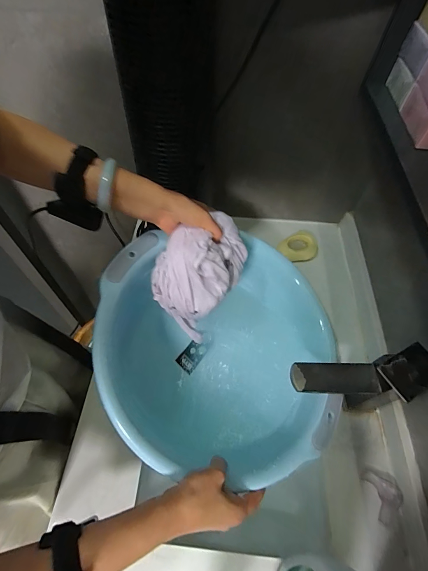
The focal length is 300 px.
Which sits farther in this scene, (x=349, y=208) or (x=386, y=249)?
(x=349, y=208)

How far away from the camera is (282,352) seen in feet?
1.756

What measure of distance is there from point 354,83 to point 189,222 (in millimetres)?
335

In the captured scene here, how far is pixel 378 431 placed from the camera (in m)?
0.499

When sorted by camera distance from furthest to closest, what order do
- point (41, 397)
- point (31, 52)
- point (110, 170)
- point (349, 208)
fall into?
point (349, 208) > point (31, 52) > point (41, 397) > point (110, 170)

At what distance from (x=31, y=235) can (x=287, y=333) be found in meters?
0.782

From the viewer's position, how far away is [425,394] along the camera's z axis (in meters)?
0.424

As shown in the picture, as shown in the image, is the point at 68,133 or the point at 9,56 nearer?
the point at 9,56

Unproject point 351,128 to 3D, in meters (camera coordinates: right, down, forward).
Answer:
(0.244, -0.282, 0.534)

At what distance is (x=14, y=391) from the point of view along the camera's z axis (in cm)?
33.7

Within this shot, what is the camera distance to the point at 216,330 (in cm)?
55.7

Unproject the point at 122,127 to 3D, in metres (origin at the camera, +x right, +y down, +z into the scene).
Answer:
(-0.174, -0.301, 0.546)

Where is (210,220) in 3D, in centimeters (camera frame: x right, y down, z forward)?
(-0.7, -9.1, 41.3)

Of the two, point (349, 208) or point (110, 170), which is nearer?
point (110, 170)

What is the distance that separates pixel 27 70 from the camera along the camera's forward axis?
1.550ft

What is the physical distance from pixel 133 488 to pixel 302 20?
0.689m

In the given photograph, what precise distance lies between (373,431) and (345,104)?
1.736 ft

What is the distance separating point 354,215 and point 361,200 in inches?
1.63

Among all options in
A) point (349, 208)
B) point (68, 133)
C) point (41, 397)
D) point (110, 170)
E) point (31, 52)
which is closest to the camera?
point (110, 170)

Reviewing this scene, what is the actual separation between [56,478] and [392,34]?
0.780 metres

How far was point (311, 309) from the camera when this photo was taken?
54.6cm

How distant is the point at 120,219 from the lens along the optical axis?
0.778m

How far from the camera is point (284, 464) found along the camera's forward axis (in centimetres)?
41.0
